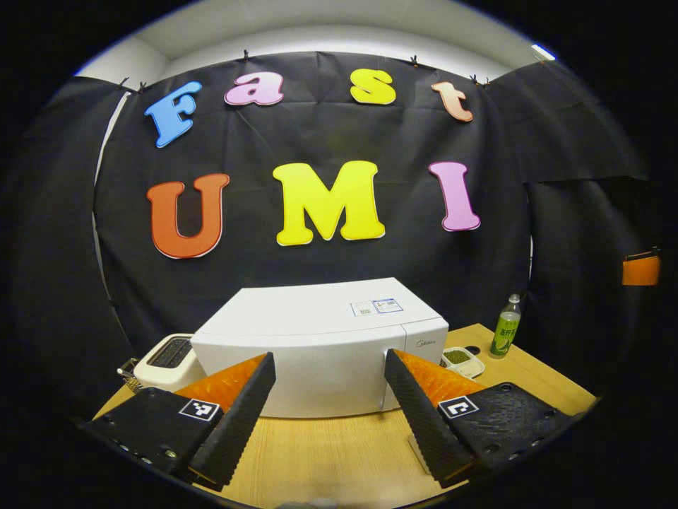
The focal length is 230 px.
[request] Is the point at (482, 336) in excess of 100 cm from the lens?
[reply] No
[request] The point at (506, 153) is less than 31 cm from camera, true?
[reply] No
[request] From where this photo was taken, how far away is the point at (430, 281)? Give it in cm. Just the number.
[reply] 74.8
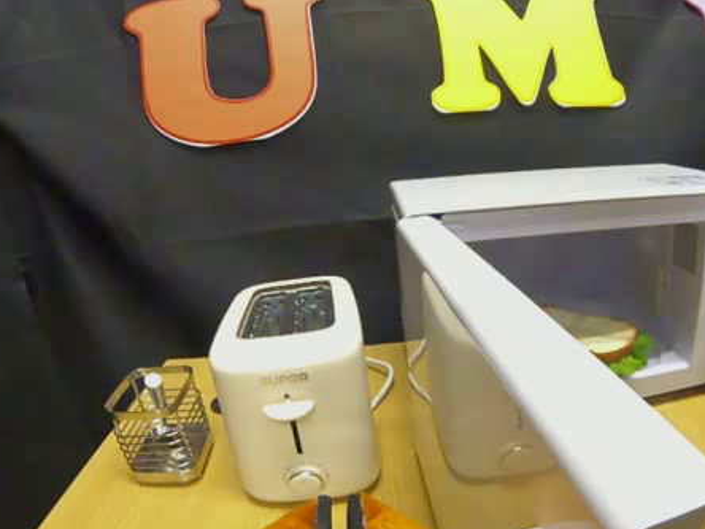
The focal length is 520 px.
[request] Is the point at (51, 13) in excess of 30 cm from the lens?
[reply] Yes
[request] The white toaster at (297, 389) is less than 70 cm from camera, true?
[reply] Yes
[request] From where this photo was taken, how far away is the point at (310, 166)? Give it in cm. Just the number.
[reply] 73.3
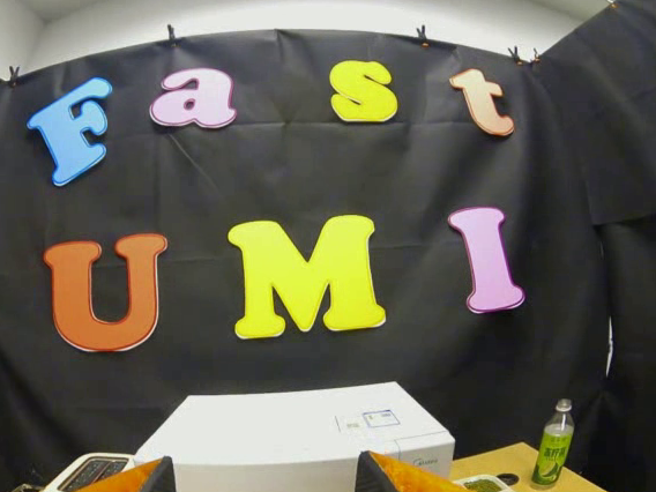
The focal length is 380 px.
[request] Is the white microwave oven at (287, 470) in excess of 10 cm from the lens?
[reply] Yes
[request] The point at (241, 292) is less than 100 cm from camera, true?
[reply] Yes
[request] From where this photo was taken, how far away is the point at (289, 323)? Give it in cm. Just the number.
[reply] 78.7
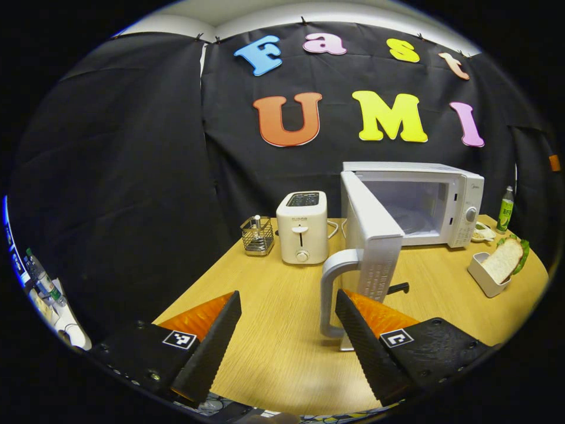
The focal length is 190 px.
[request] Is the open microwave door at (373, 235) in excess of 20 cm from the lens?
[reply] No
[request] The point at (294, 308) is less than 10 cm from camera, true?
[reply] No
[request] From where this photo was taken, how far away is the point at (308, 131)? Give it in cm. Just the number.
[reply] 73.1
